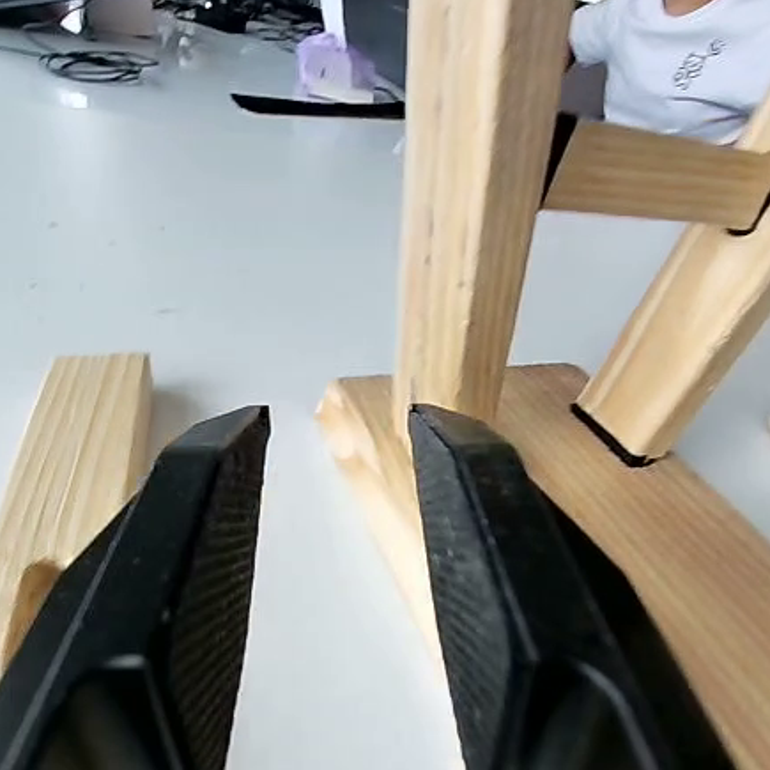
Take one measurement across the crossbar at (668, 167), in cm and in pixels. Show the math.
Physical size ≈ 2.4 cm
Opposite edges: (662, 220), (673, 136)
Size in the image = √((673 − 662)² + (220 − 136)²) = 85 px
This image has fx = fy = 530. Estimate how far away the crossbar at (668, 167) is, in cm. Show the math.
Depth = focal length × physical size / size in the image = 530 × 2.4 / 85 = 15.0 cm
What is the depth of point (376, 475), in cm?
18.4
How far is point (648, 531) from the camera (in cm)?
18.9
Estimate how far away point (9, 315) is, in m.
0.240
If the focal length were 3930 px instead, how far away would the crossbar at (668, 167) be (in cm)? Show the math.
Depth = focal length × physical size / size in the image = 3930 × 2.4 / 85 = 111.0 cm
